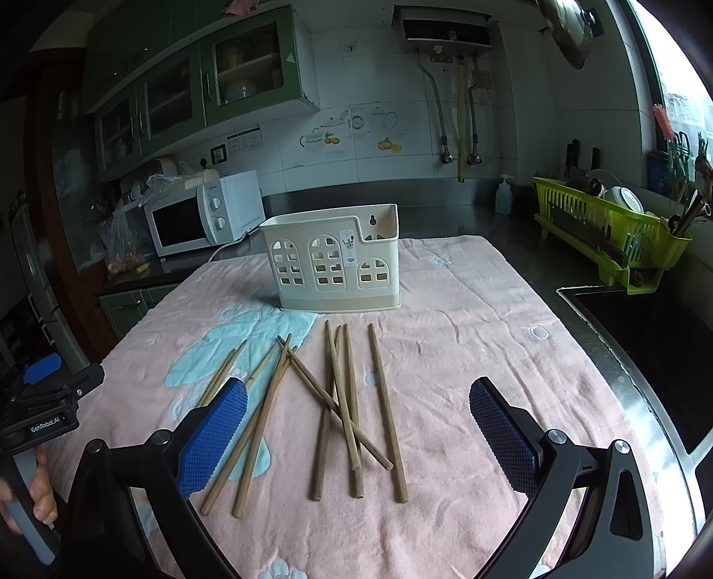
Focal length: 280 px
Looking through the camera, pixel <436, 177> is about 1.078 metres away.
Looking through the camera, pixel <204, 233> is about 0.894 metres away.
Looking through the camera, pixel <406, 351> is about 0.323 metres away.
